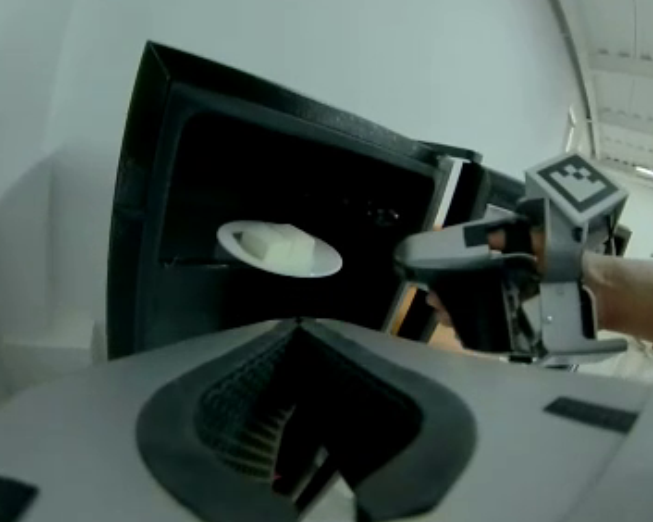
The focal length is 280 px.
Question: Point to a plate.
Answer: 320,261

Question: How far from the camera would you say the spot at pixel 437,154 is? In m, please.
Answer: 0.318 m

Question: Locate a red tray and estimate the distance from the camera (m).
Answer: no red tray visible

